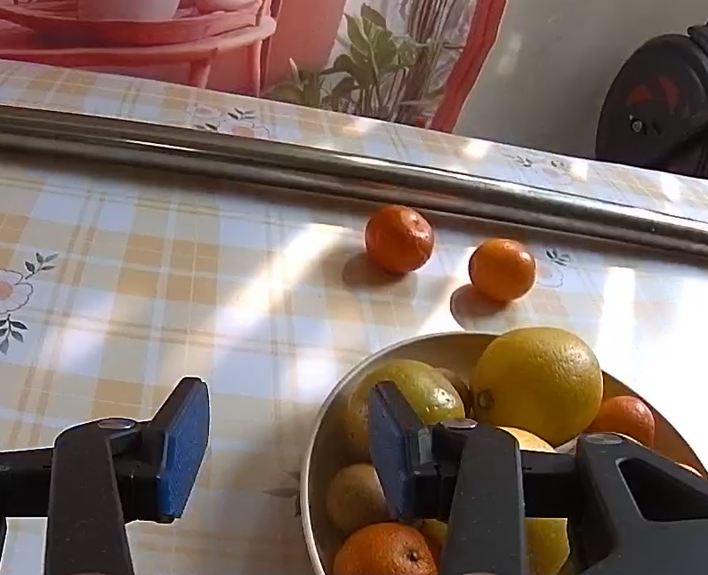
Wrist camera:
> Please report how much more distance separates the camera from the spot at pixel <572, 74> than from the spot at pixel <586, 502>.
147.2 centimeters
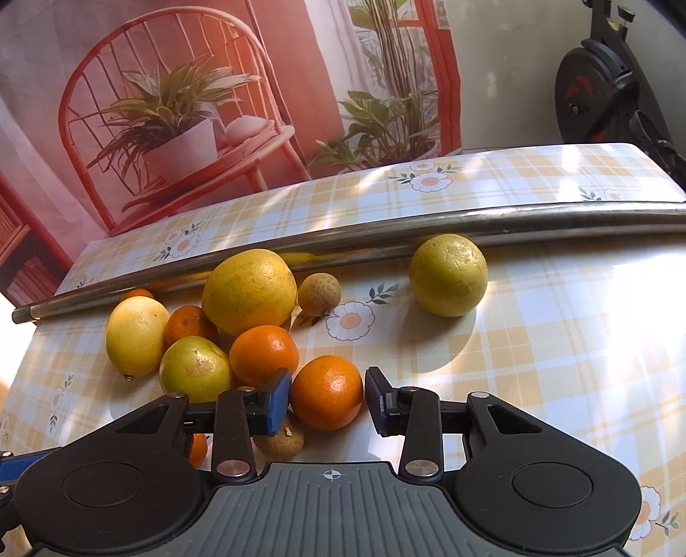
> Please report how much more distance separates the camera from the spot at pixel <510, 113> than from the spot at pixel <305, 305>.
76.9 centimeters
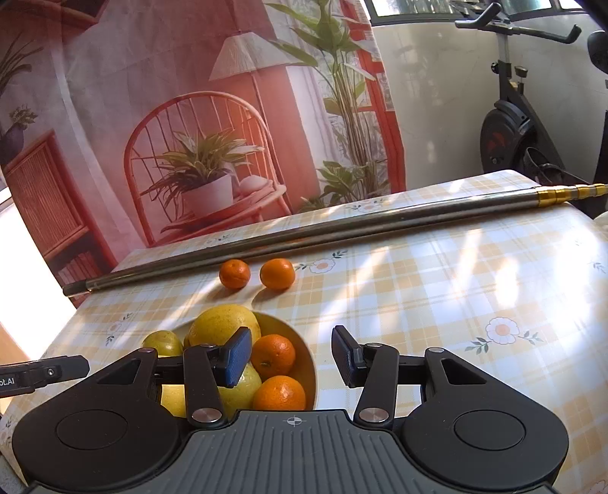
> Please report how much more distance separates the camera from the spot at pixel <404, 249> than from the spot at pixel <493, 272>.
8.4 centimeters
